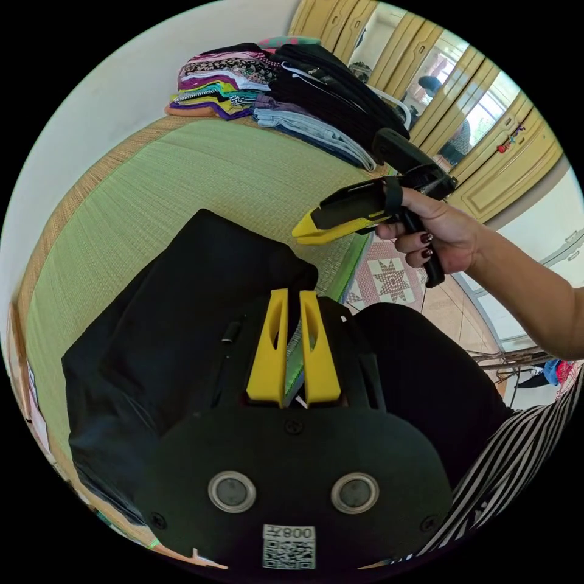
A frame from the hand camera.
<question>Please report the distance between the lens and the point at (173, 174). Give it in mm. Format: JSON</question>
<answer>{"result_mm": 253}</answer>
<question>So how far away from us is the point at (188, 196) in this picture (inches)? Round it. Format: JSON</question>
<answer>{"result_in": 10}</answer>
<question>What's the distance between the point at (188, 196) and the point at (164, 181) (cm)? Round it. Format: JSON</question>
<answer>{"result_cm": 9}</answer>
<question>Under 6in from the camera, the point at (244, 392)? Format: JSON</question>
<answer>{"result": true}</answer>
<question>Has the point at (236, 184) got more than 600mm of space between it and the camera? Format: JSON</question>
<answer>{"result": false}</answer>
